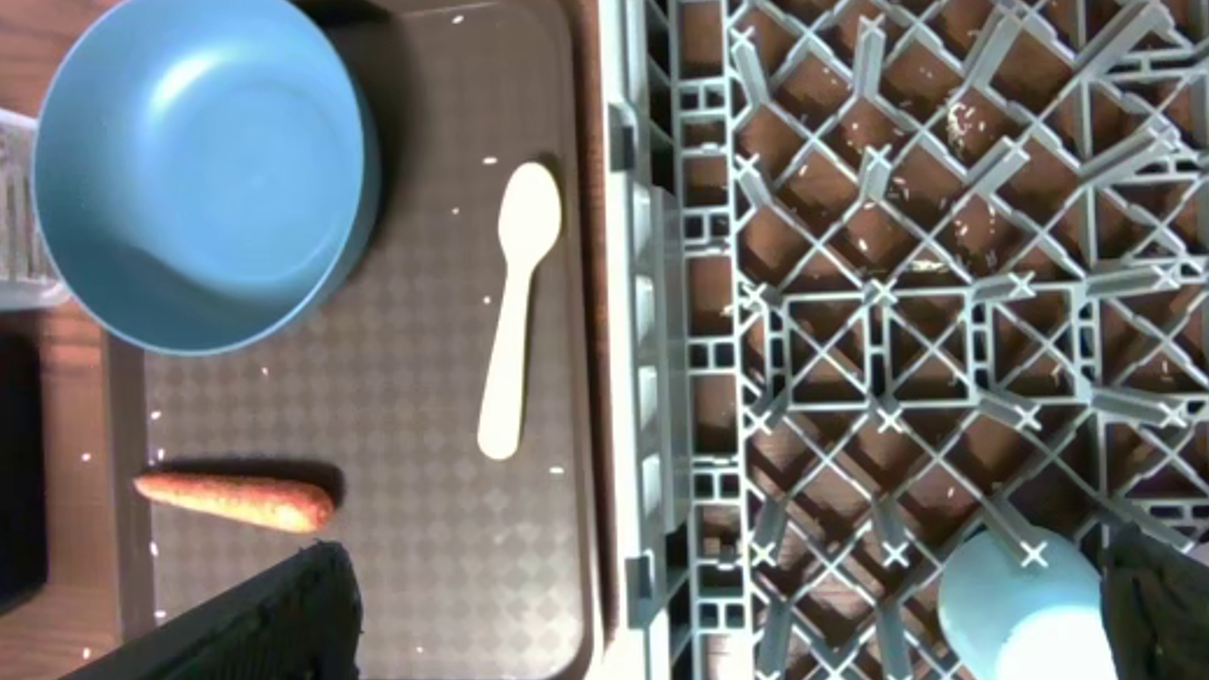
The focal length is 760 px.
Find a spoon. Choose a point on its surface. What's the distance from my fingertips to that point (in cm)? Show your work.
Where the fingertips would meet: pixel (713, 604), depth ~ 9.5 cm
Spoon: pixel (532, 201), depth ~ 40.8 cm
Ahead = object depth - fingertip depth = 40.8 - 9.5 = 31.3 cm
Right of the fingertips ~ -9.8 cm
Down from the fingertips ~ -10.2 cm
Straight-line distance = sqrt(ahead**2 + right**2 + down**2) = sqrt(31.3**2 + (-9.8)**2 + (-10.2)**2) = 34.3 cm
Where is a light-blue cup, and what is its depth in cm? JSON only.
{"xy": [1019, 611], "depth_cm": 28.7}
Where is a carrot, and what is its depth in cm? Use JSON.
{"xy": [290, 506], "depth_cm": 41.5}
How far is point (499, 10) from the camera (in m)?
0.422
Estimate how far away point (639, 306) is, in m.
0.326
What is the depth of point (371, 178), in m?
0.398
